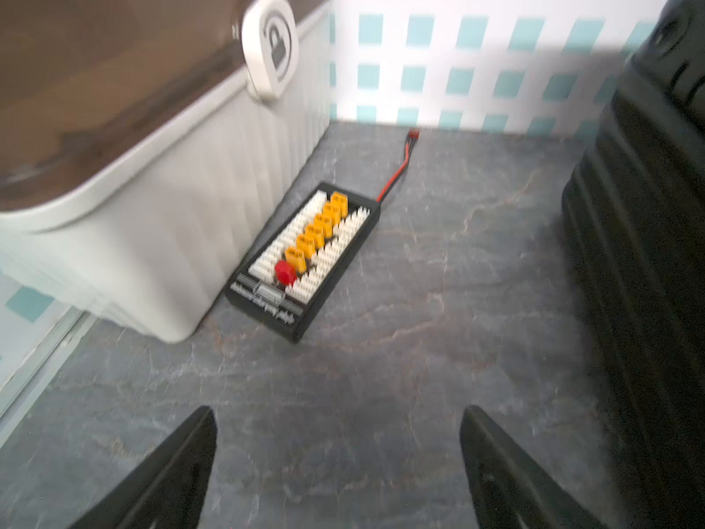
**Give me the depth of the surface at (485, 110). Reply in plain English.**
I'd estimate 16.0 inches.

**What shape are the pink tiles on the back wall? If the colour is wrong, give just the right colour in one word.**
Teal

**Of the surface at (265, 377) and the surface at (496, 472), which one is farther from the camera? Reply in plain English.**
That would be the surface at (265, 377).

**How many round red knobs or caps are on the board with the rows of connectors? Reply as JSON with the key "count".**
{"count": 1}

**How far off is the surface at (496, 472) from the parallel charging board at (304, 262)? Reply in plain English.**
7.2 inches

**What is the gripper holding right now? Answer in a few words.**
Nothing, it is empty.

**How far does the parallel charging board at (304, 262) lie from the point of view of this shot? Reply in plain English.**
Roughly 9.2 inches.

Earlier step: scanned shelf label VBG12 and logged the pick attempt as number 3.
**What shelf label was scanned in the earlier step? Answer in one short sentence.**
The scanned shelf label was VBG12.

